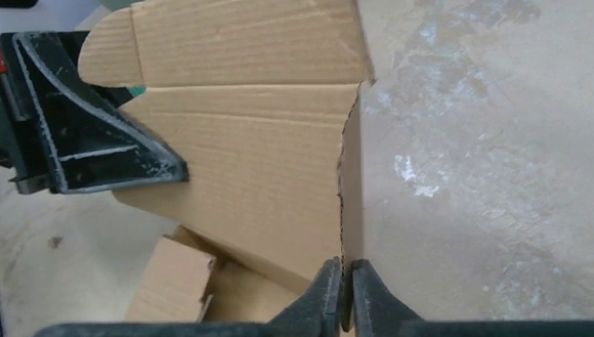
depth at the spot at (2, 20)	30cm.
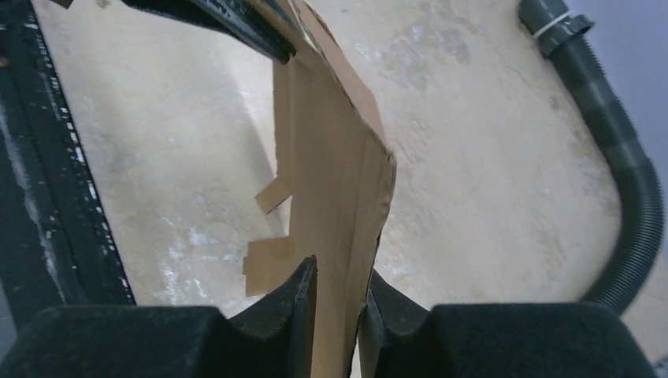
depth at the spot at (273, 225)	43cm.
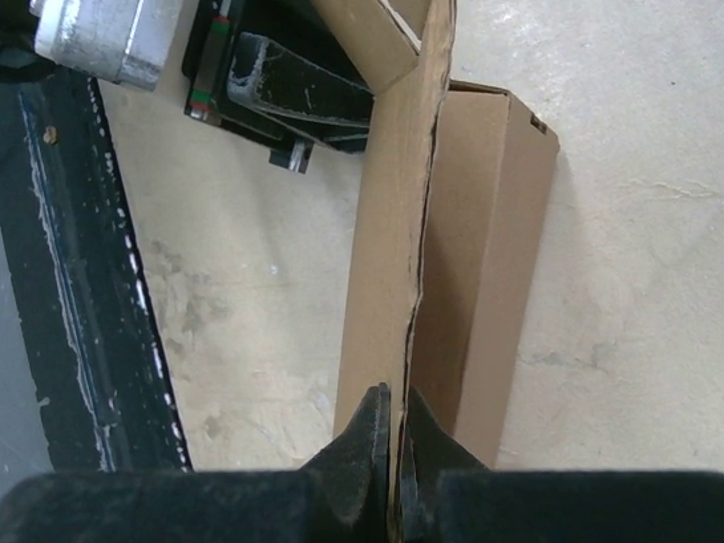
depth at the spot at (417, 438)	10cm.
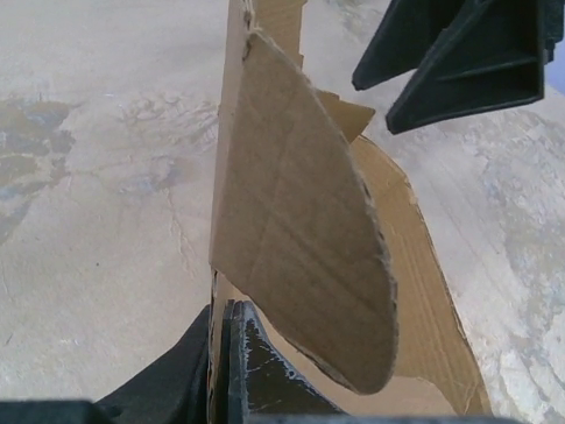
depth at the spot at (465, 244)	37cm.
